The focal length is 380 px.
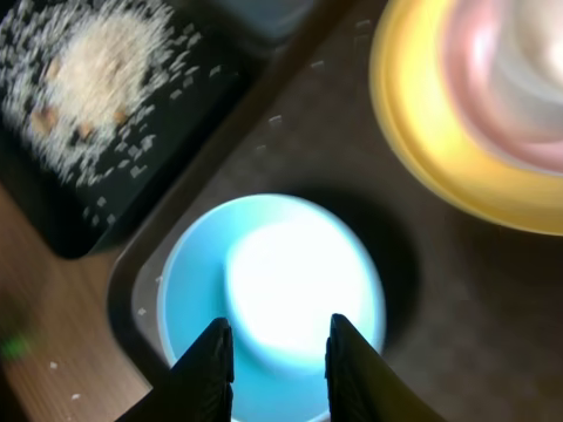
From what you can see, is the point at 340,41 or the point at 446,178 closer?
the point at 446,178

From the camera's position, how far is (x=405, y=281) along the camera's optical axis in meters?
0.22

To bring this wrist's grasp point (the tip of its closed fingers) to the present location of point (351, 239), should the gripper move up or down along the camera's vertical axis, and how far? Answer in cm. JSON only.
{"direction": "up", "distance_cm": 2.0}

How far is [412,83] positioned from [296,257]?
0.13 m

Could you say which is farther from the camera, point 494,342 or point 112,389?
point 112,389

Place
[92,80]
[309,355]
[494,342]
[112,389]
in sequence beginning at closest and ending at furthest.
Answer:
[494,342] < [309,355] < [112,389] < [92,80]

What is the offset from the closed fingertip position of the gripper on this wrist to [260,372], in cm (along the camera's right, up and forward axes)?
(-1.0, -6.7, 14.3)

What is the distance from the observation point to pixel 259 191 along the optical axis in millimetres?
253

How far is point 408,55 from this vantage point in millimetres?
228

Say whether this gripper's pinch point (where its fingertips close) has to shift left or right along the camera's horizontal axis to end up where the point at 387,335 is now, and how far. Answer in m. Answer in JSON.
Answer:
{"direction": "right", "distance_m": 0.064}

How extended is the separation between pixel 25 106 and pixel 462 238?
35.7cm

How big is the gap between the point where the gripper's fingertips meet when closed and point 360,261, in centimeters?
10.2

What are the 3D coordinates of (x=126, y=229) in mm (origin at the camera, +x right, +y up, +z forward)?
(-104, -12, 252)

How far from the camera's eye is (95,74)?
0.30 meters

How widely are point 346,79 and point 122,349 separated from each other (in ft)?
0.77

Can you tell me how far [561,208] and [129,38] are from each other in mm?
313

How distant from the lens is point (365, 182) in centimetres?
23.5

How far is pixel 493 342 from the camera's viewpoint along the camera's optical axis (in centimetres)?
20.7

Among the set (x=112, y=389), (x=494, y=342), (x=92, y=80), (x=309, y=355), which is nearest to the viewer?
(x=494, y=342)

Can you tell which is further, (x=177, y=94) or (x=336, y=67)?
(x=177, y=94)

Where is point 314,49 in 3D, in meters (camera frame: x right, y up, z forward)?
(0.022, 0.107, 0.252)

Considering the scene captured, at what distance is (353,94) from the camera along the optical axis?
242mm

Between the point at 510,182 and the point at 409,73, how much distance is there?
84 millimetres

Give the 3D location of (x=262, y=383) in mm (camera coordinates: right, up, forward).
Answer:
(-12, -107, 234)

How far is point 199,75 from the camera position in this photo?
276mm

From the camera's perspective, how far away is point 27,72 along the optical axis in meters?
0.33

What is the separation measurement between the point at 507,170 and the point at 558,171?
0.02 metres
